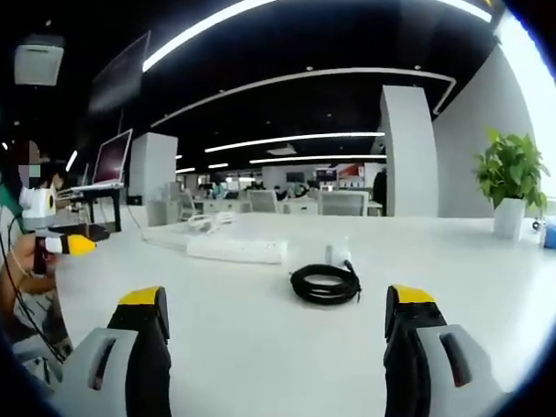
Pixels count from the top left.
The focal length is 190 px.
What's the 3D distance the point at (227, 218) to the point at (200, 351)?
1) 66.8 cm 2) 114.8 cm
1

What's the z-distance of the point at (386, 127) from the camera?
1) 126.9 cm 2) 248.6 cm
2

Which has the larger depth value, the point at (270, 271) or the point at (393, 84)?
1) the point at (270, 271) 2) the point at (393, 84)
2

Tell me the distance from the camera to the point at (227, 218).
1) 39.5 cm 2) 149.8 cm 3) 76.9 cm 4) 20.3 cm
3

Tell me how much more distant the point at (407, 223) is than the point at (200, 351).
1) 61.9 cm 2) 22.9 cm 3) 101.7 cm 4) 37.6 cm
1

